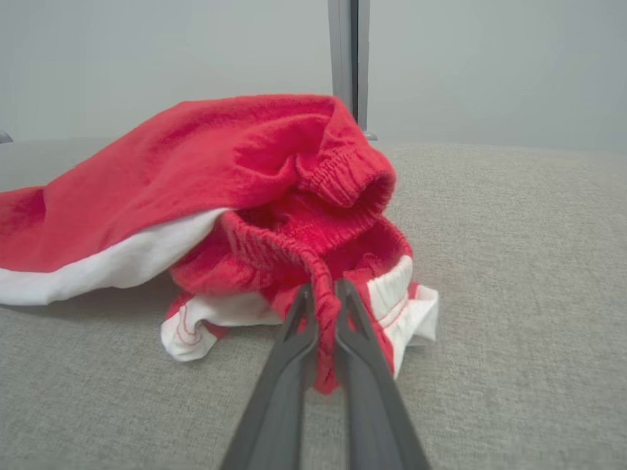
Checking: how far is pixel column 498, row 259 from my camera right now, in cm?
It's about 19.0 centimeters away.
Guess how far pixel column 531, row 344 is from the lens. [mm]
About 146 millimeters from the camera.
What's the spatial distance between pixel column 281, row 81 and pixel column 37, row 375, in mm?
Close to 627 millimeters.
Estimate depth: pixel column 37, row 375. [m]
0.156 meters or so.
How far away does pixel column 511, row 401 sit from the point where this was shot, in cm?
It's roughly 12.8 centimeters from the lens.
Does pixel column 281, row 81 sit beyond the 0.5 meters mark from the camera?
yes
